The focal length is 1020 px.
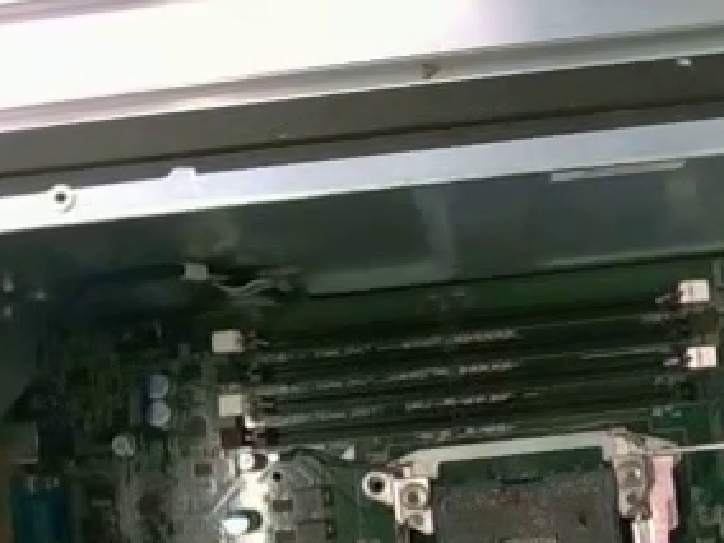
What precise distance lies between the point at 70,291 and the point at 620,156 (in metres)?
0.18

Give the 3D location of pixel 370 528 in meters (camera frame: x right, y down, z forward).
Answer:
(0.003, 0.083, 0.322)

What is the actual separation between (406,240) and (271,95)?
0.11 meters

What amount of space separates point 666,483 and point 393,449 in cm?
8.8

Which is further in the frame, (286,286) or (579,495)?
(286,286)

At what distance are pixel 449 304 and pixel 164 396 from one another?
0.10 meters

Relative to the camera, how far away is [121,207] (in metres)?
0.20

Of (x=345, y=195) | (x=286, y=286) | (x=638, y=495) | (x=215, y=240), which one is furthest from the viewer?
(x=286, y=286)

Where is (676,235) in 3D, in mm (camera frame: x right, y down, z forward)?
(93, -11, 294)

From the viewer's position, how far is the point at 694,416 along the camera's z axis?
314mm

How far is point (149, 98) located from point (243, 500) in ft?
0.49

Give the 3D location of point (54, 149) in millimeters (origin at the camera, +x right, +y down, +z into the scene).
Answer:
(-56, -22, 197)

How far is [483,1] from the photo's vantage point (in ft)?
1.22

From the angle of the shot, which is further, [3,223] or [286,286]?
[286,286]

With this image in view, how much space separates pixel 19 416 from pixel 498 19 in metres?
0.21

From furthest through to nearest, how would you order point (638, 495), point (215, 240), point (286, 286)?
1. point (286, 286)
2. point (638, 495)
3. point (215, 240)

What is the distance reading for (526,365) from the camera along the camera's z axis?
32.3cm

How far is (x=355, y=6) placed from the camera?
379mm

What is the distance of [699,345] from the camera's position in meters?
0.31

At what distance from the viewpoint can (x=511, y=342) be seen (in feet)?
1.07

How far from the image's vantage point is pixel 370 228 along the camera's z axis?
0.27m

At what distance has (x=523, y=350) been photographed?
0.32 metres

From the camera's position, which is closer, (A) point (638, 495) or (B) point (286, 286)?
(A) point (638, 495)
